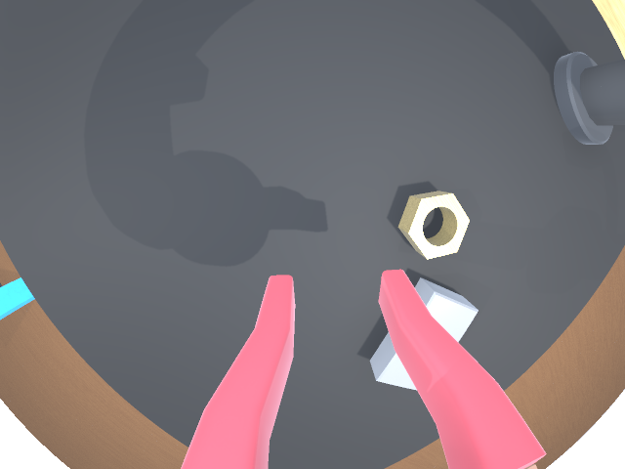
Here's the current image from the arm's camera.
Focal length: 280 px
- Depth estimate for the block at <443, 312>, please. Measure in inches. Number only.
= 6.5
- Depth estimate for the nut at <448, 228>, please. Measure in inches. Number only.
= 6.8
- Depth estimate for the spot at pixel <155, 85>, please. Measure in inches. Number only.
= 6.1
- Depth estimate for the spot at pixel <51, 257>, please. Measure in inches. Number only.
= 7.1
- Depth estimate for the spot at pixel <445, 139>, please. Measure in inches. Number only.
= 6.6
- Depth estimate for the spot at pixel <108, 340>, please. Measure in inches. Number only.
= 7.9
